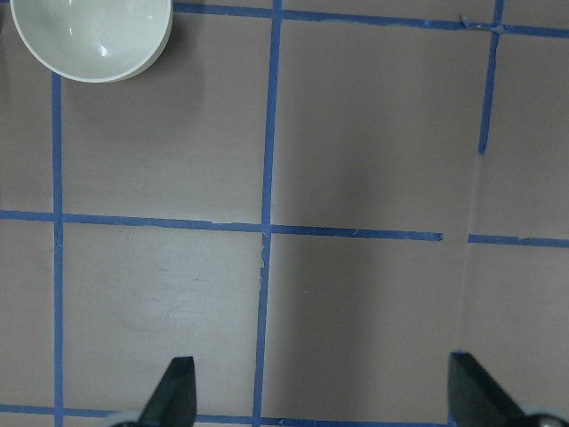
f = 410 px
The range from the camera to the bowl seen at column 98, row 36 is 44.9 cm.
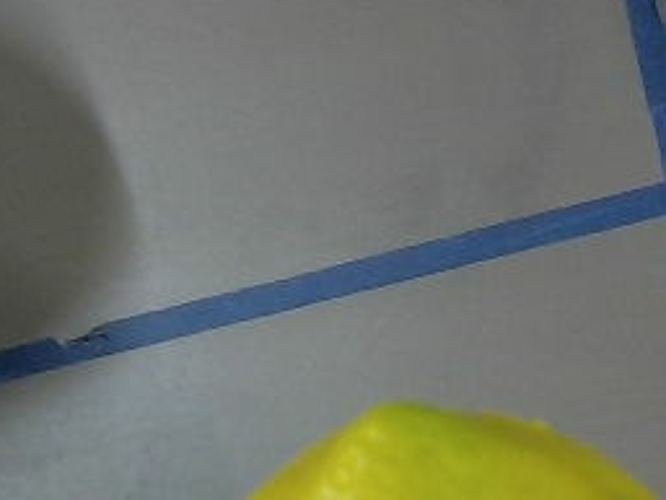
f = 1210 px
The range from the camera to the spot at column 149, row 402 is 36.9 cm.
